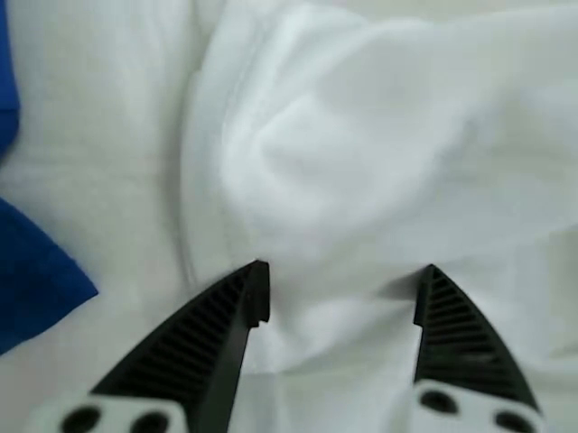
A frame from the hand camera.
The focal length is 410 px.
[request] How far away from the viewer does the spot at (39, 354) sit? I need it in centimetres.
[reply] The camera is 13.9 cm from the spot at (39, 354).
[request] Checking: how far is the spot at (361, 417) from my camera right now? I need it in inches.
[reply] Roughly 6.1 in.
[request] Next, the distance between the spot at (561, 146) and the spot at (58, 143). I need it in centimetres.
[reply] It comes to 15.2 cm.
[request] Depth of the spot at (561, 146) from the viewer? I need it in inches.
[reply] That's 5.0 in.
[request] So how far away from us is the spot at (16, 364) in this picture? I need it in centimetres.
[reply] Close to 14.0 cm.
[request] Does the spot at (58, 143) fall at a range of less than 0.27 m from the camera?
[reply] yes
